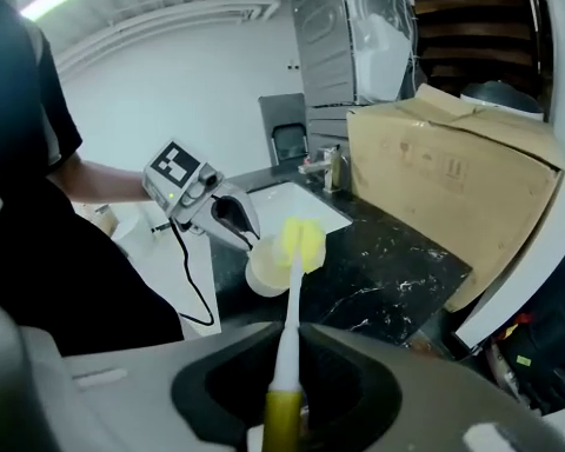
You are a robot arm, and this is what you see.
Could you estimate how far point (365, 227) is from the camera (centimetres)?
43.3 cm
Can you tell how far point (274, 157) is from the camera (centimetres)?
238.7 cm
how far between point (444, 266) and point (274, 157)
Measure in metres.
2.389 m
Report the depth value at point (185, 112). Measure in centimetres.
185.1 cm
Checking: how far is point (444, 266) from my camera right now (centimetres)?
28.3 cm
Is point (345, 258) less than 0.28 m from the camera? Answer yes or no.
No
